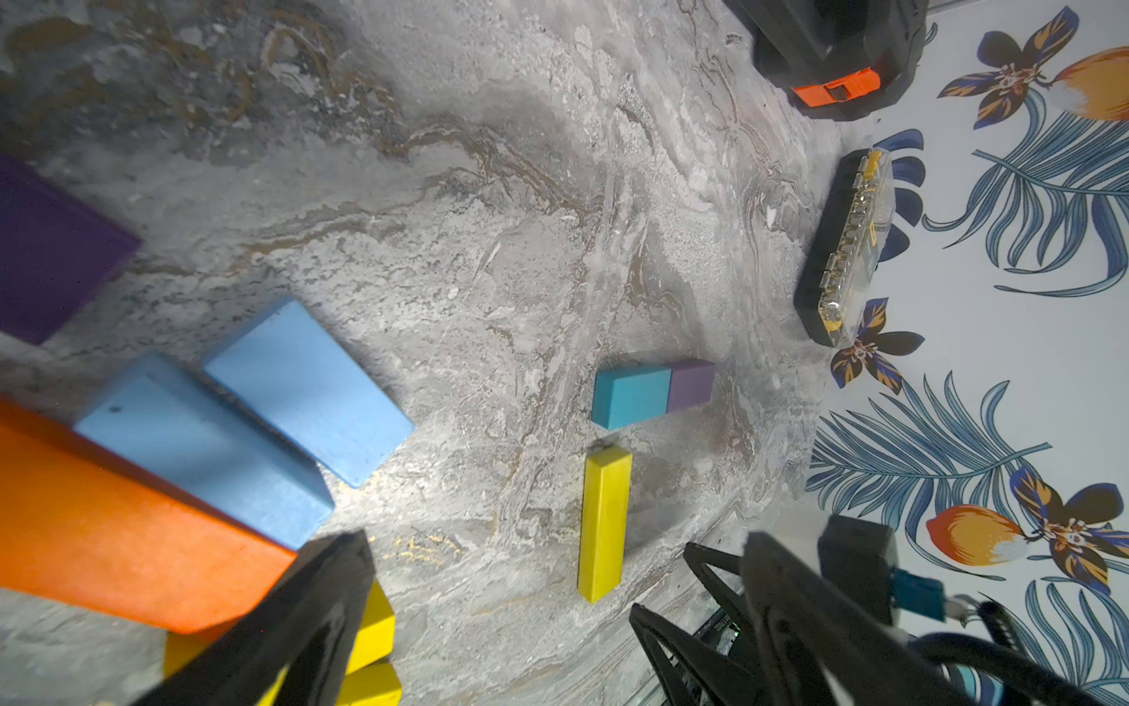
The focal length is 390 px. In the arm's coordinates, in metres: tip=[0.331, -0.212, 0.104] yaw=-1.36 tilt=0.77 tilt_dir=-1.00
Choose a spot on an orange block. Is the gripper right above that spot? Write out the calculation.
Orange block: pixel (123, 518)
Spot straight below the gripper: (405, 428)
Offset right in the picture ≈ -0.077 m
Offset up in the picture ≈ 0.005 m, ignoring height (the point only appears below the landing spot because of the viewpoint)
Picture right, in the arm's axes = (cos(yaw), sin(yaw)) = (cos(-1.36), sin(-1.36)) = (0.209, -0.978)
Picture up, in the arm's axes = (-sin(yaw), cos(yaw)) = (0.978, 0.209)
Move = offset right · picture right + offset up · picture up = -0.077 · (0.209, -0.978) + 0.005 · (0.978, 0.209) = (-0.011, 0.076) m
Goal = tip + move = (0.331, -0.212) + (-0.011, 0.076) = (0.320, -0.136) m
Length of the move = √((-0.011)² + 0.076²) = 0.077 m
Lined up (within 0.02 m)? 0.077 ≥ 0.02, so no
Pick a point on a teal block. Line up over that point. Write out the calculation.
Teal block: pixel (629, 398)
Spot straight below the gripper: (405, 428)
Offset right in the picture ≈ 0.127 m
Offset up in the picture ≈ -0.017 m, ignoring height (the point only appears above the landing spot because of the viewpoint)
Picture right, in the arm's axes = (cos(yaw), sin(yaw)) = (cos(-1.36), sin(-1.36)) = (0.209, -0.978)
Picture up, in the arm's axes = (-sin(yaw), cos(yaw)) = (0.978, 0.209)
Move = offset right · picture right + offset up · picture up = 0.127 · (0.209, -0.978) + (-0.017) · (0.978, 0.209) = (0.010, -0.128) m
Goal = tip + move = (0.331, -0.212) + (0.010, -0.128) = (0.341, -0.340) m
Length of the move = √(0.010² + (-0.128)²) = 0.128 m
Lined up before the move (within 0.02 m)? 0.128 ≥ 0.02, so no
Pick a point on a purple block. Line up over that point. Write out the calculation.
Purple block: pixel (692, 384)
Spot straight below the gripper: (405, 428)
Offset right in the picture ≈ 0.198 m
Offset up in the picture ≈ -0.026 m, ignoring height (the point only appears above the landing spot because of the viewpoint)
Picture right, in the arm's axes = (cos(yaw), sin(yaw)) = (cos(-1.36), sin(-1.36)) = (0.209, -0.978)
Picture up, in the arm's axes = (-sin(yaw), cos(yaw)) = (0.978, 0.209)
Move = offset right · picture right + offset up · picture up = 0.198 · (0.209, -0.978) + (-0.026) · (0.978, 0.209) = (0.016, -0.199) m
Goal = tip + move = (0.331, -0.212) + (0.016, -0.199) = (0.347, -0.411) m
Length of the move = √(0.016² + (-0.199)²) = 0.200 m
Lined up before the move (within 0.02 m)? 0.200 ≥ 0.02, so no
